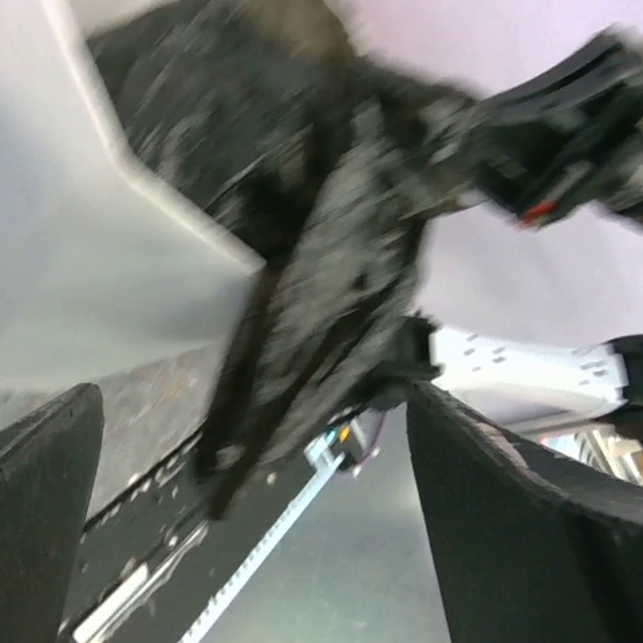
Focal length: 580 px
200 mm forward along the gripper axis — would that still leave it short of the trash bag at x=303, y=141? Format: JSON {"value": false}
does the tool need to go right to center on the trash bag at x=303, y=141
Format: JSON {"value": true}
